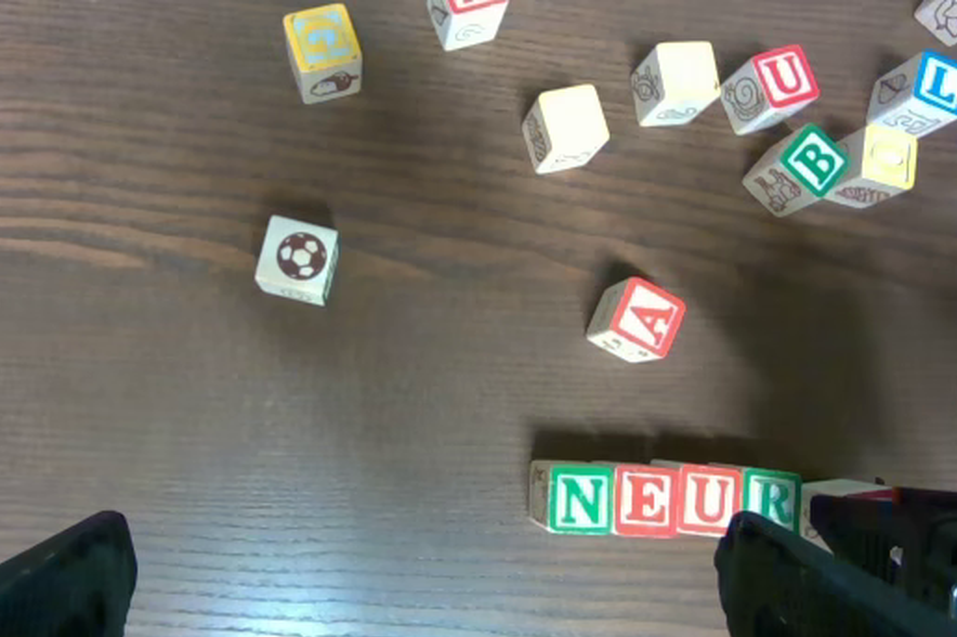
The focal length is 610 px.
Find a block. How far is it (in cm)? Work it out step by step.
Pixel: (318, 28)
Edge pixels: (290, 61), (359, 45)
Apparent size = √((359 - 290)² + (61 - 45)²) = 71 px
True size ≈ 3.3 cm
Depth = focal length × true size / apparent size = 610 × 3.3 / 71 = 28.4 cm
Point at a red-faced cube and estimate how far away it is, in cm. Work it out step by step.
Pixel: (632, 331)
Edge pixels: (599, 302), (674, 340)
Apparent size = √((674 - 599)² + (340 - 302)²) = 84 px
True size ≈ 3.8 cm
Depth = focal length × true size / apparent size = 610 × 3.8 / 84 = 27.6 cm
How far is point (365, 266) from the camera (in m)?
0.298
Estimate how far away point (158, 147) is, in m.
0.294
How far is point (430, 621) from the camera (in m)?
0.280
